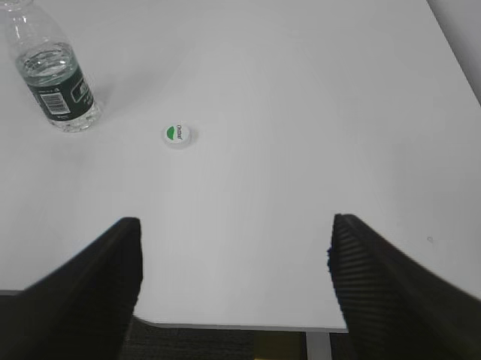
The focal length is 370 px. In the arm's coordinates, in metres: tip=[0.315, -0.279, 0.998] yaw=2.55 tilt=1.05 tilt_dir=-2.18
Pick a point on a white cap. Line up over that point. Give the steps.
White cap: at (176, 135)
Spot straight below the gripper: (225, 358)
Error right in the picture ≈ -0.060 m
Error up in the picture ≈ 0.232 m
Picture right, in the arm's axes = (cos(yaw), sin(yaw)) = (cos(2.55), sin(2.55)) = (-0.830, 0.558)
Picture up, in the arm's axes = (-sin(yaw), cos(yaw)) = (-0.558, -0.830)
Move = error right × picture right + error up × picture up = -0.060 × (-0.830, 0.558) + 0.232 × (-0.558, -0.830) = (-0.080, -0.226) m
Target = tip + move = (0.315, -0.279) + (-0.080, -0.226) = (0.235, -0.505) m
Length of the move = √((-0.080)² + (-0.226)²) = 0.240 m
Lined up to begin with (within 0.02 m)? 0.240 ≥ 0.02, so no
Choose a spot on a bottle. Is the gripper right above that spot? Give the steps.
Bottle: at (42, 54)
Spot straight below the gripper: (225, 358)
Error right in the picture ≈ -0.180 m
Error up in the picture ≈ 0.252 m
Picture right, in the arm's axes = (cos(yaw), sin(yaw)) = (cos(2.55), sin(2.55)) = (-0.830, 0.558)
Picture up, in the arm's axes = (-sin(yaw), cos(yaw)) = (-0.558, -0.830)
Move = error right × picture right + error up × picture up = -0.180 × (-0.830, 0.558) + 0.252 × (-0.558, -0.830) = (0.009, -0.310) m
Target = tip + move = (0.315, -0.279) + (0.009, -0.310) = (0.324, -0.589) m
Length of the move = √(0.009² + (-0.310)²) = 0.310 m
Lined up (within 0.02 m)? 0.310 ≥ 0.02, so no
